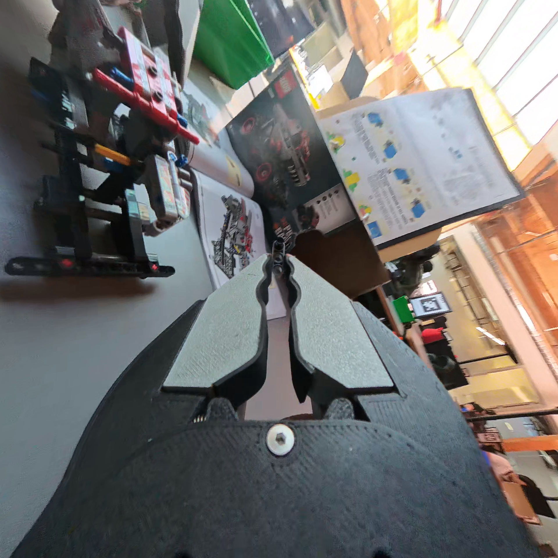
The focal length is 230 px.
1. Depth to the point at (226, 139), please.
390 millimetres.
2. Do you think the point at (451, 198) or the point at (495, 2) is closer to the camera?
The point at (451, 198).
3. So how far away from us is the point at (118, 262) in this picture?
150 millimetres.
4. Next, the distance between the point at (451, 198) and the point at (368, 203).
170 millimetres.
